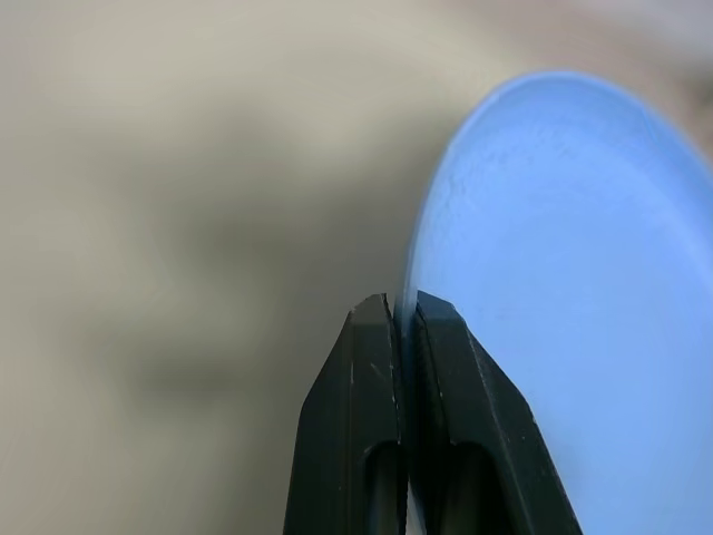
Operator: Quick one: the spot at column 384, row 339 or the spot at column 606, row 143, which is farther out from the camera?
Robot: The spot at column 606, row 143.
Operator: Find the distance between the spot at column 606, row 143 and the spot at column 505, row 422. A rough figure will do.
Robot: 14 cm.
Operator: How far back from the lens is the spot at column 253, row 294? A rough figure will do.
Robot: 13 cm.
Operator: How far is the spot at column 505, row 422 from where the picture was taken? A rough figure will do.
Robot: 6 cm.
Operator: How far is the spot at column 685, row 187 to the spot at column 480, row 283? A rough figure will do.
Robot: 12 cm.
